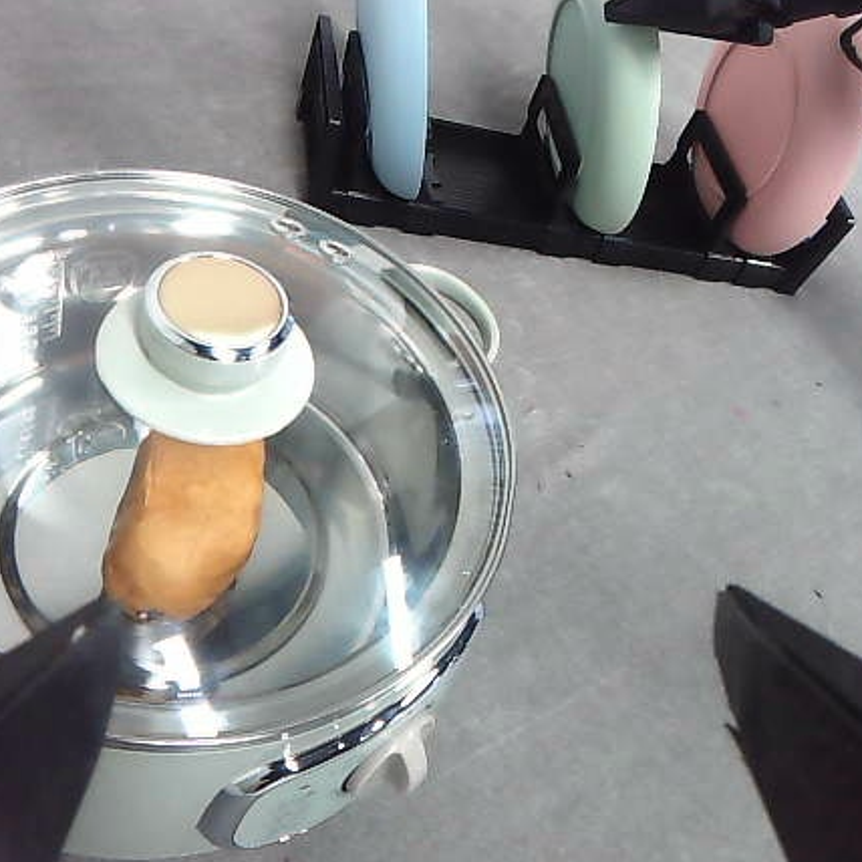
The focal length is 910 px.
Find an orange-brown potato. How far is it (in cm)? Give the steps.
Position in the image: (190, 512)
Edge pixels: (117, 514), (256, 535)
Size in pixels = √((256 − 117)² + (535 − 514)²) = 141 px
Real size ≈ 5.3 cm
Depth = focal length × real size ÷ size in pixels = 910 × 5.3 ÷ 141 = 34.2 cm
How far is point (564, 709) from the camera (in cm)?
46.2
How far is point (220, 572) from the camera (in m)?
0.350
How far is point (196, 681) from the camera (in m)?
0.377
